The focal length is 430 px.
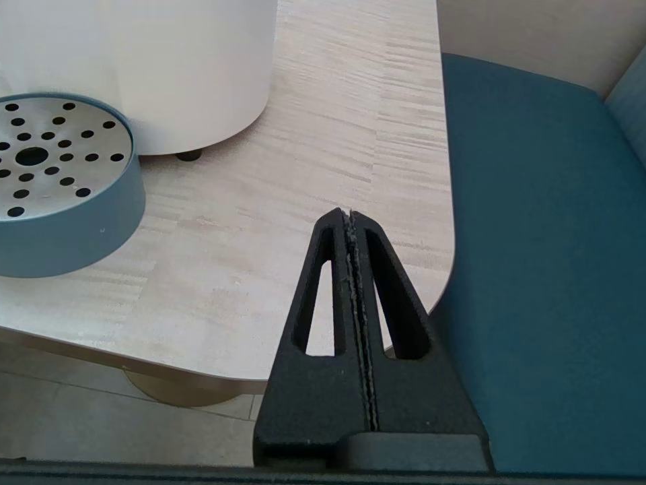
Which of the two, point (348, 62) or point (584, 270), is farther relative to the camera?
point (584, 270)

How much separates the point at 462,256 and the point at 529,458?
1.027 ft

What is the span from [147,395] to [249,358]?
842 millimetres

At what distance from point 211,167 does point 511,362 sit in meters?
0.505

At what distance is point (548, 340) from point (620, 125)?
0.765m

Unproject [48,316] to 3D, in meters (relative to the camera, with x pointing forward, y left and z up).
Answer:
(0.244, 0.158, -0.042)

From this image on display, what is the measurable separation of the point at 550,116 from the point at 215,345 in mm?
1095

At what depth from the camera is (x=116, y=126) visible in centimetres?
28.4

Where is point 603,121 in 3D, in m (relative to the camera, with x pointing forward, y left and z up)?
(1.095, -0.687, 0.296)

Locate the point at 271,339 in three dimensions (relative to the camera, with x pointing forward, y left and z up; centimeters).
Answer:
(26.1, 3.1, -5.8)

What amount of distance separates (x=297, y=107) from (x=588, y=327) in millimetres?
570

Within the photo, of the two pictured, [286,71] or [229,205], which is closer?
[229,205]

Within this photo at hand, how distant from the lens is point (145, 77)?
0.283 metres

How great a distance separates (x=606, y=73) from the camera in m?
1.261

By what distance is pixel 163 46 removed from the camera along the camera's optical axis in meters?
0.271

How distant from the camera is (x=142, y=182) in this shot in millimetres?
321

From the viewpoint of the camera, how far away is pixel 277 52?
0.483 m

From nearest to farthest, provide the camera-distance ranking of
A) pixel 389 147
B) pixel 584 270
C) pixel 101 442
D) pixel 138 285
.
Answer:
1. pixel 138 285
2. pixel 389 147
3. pixel 584 270
4. pixel 101 442

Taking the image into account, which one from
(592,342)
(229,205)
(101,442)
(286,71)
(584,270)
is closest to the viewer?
(229,205)

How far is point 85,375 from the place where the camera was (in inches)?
38.32

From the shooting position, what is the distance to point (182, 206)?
0.314 m

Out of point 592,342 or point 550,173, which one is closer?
point 592,342

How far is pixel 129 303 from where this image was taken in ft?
0.848
